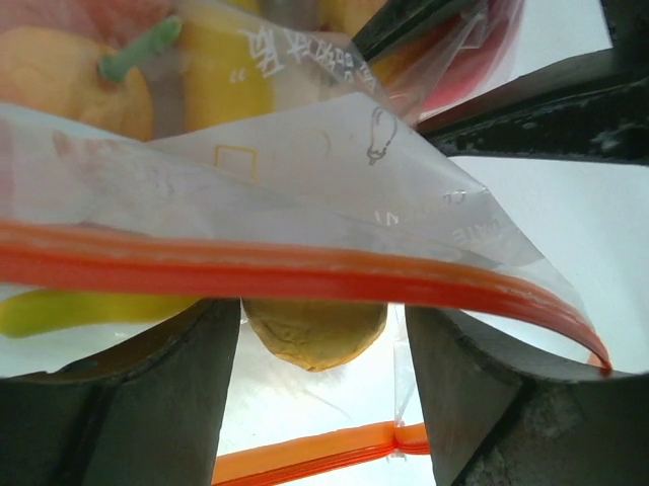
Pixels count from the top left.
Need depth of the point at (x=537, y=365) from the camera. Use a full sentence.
The z-distance from the camera to the point at (x=537, y=365) is 72 mm.

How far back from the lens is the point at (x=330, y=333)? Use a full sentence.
The point at (x=330, y=333) sits 115 mm from the camera.

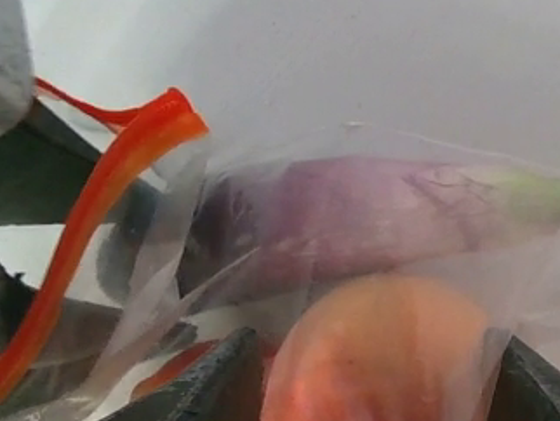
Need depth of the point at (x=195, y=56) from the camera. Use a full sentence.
The z-distance from the camera to the point at (x=195, y=56) is 272 mm.

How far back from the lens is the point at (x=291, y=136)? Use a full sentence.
The point at (x=291, y=136) sits 246 mm from the camera.

